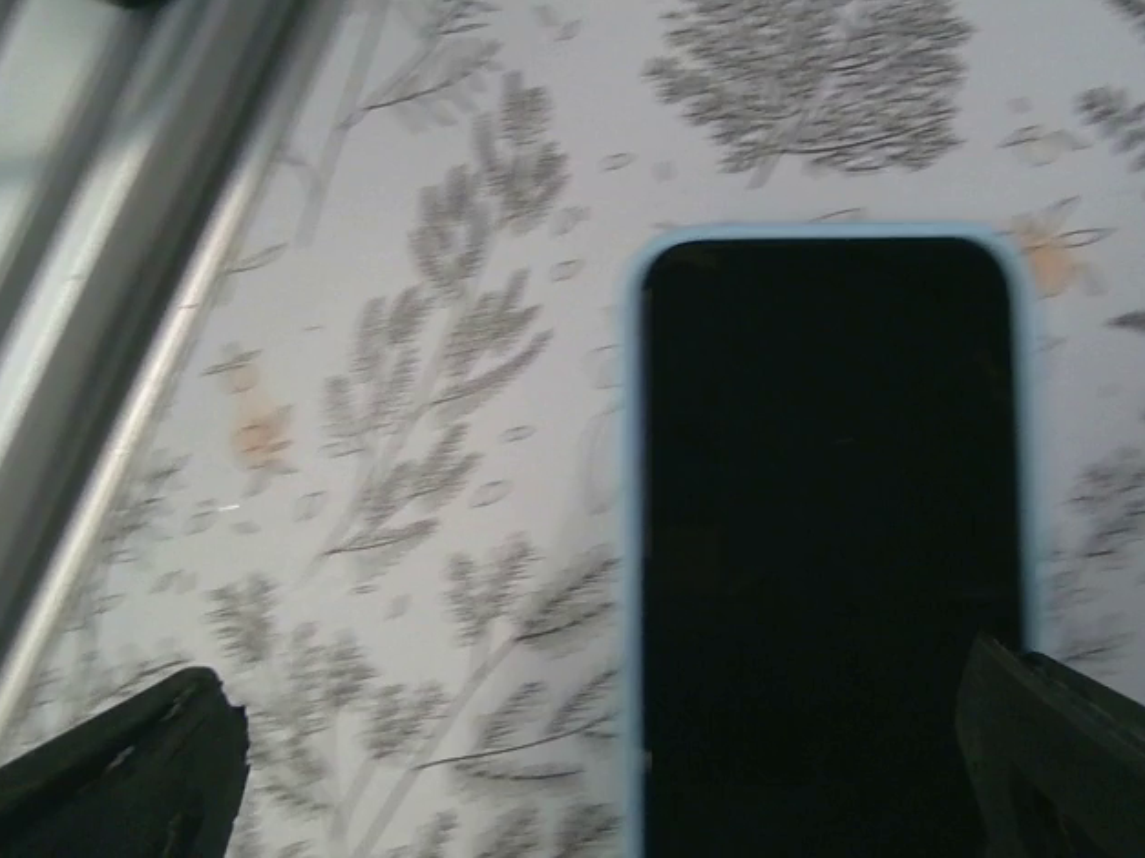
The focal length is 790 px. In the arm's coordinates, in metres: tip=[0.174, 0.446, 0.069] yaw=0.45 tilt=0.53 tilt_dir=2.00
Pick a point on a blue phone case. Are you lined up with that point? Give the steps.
Blue phone case: at (831, 229)
Spot straight below the gripper: (618, 626)
Offset right in the image ≈ 0.042 m
Offset up in the image ≈ 0.075 m
Image right, in the arm's axes = (cos(yaw), sin(yaw)) = (cos(0.45), sin(0.45)) = (0.900, 0.435)
Image up, in the arm's axes = (-sin(yaw), cos(yaw)) = (-0.435, 0.900)
Move = offset right × image right + offset up × image up = 0.042 × (0.900, 0.435) + 0.075 × (-0.435, 0.900) = (0.005, 0.086) m
New position = tip + move = (0.174, 0.446) + (0.005, 0.086) = (0.179, 0.532) m
Distance to move = √(0.005² + 0.086²) = 0.086 m
Lined up (within 0.02 m)? 0.086 ≥ 0.02, so no
